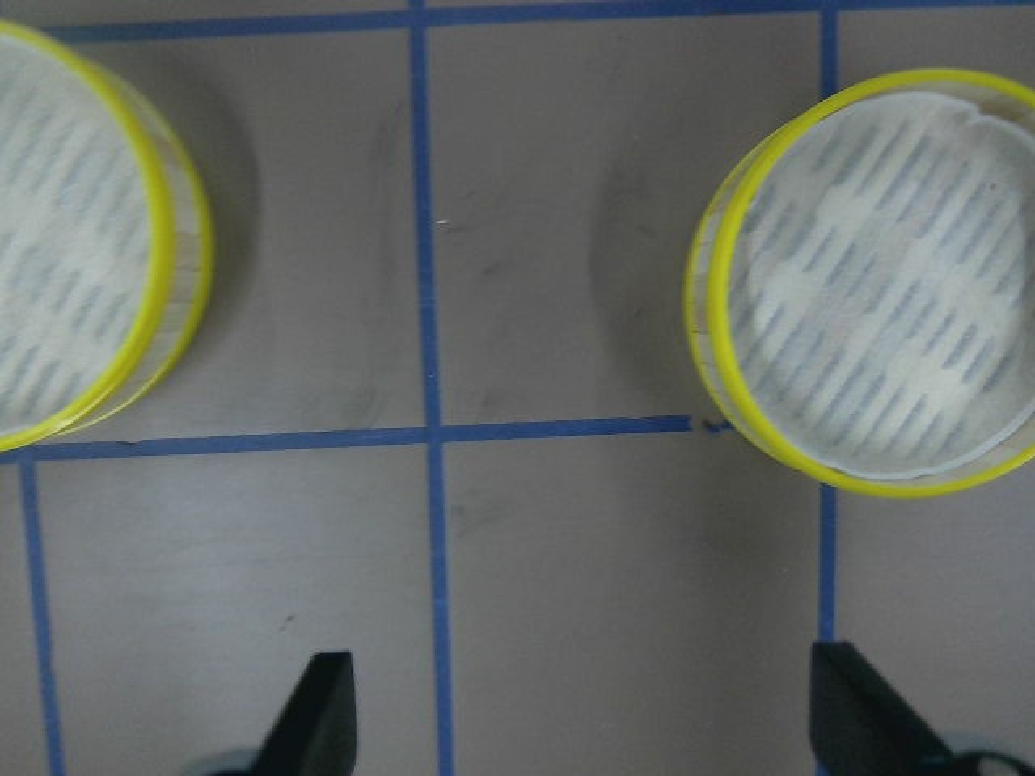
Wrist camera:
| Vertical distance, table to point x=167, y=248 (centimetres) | 5.8 |
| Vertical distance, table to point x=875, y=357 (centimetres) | 2.2 |
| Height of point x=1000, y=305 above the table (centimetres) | 2.1 |
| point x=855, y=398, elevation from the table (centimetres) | 2.3 |
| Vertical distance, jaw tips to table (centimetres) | 29.1 |
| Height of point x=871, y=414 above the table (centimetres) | 2.4 |
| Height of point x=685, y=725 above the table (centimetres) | 0.0 |
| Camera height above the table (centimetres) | 44.3 |
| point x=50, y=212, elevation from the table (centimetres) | 2.6 |
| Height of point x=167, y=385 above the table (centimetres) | 0.0 |
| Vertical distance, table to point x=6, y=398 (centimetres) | 2.7 |
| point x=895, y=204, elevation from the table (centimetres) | 2.0 |
